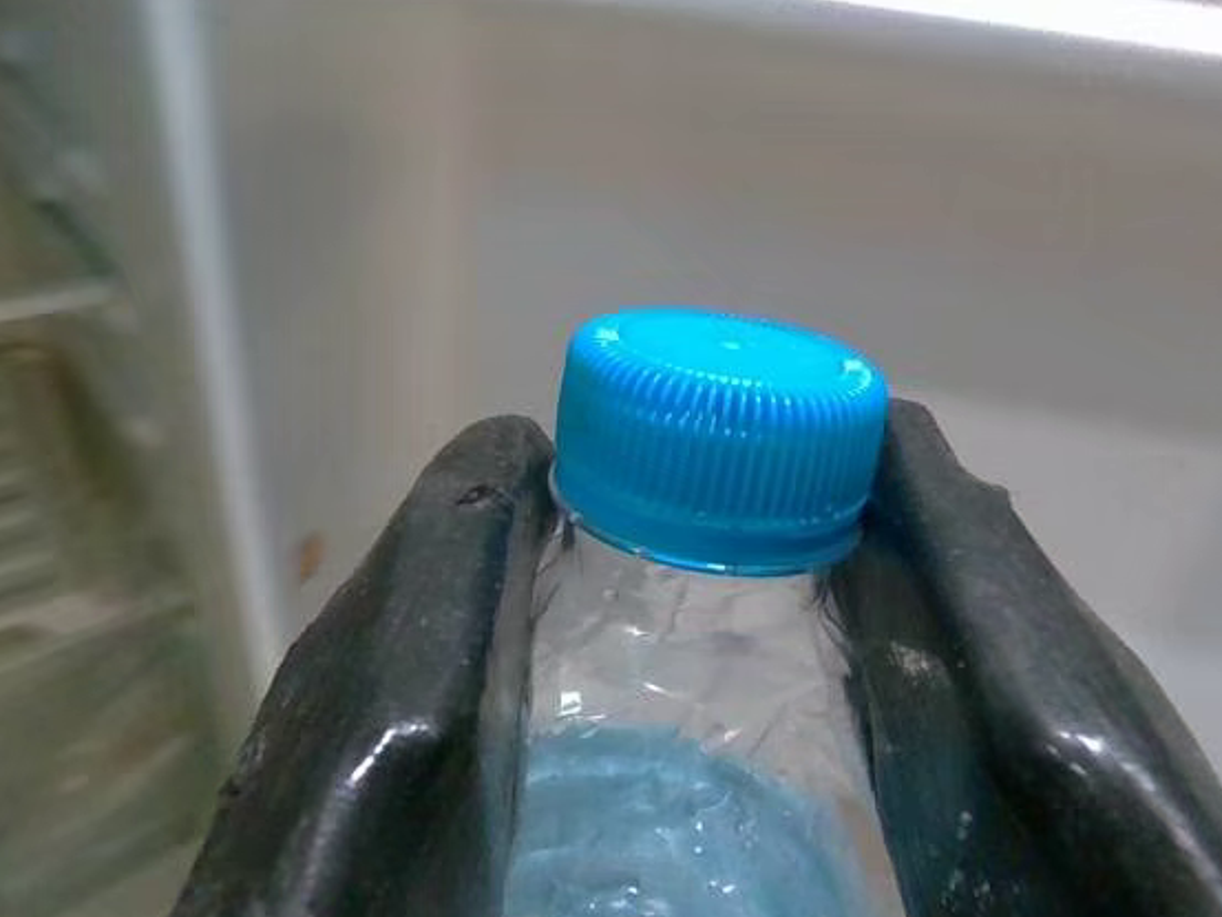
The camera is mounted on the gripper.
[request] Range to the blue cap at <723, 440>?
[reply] 7.2 cm
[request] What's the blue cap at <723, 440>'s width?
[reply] 2.9 cm
